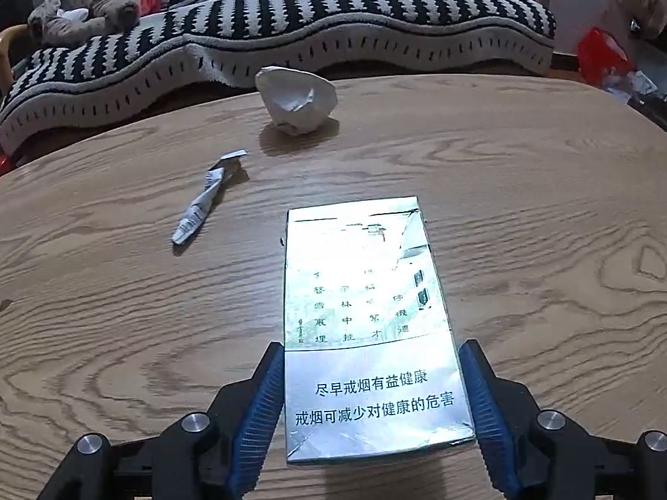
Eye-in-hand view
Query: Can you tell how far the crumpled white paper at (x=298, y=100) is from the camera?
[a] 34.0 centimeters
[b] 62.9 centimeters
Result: [a]
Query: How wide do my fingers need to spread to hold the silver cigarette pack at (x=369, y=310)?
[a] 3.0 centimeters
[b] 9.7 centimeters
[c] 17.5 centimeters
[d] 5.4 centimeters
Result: [d]
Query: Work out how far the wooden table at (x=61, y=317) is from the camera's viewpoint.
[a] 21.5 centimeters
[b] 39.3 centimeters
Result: [a]
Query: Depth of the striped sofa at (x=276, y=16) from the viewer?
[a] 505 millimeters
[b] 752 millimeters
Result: [b]
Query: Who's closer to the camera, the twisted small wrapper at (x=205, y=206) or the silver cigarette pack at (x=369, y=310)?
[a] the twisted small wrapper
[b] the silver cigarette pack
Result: [b]
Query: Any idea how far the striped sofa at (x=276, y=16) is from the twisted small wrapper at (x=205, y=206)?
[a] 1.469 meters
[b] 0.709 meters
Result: [b]
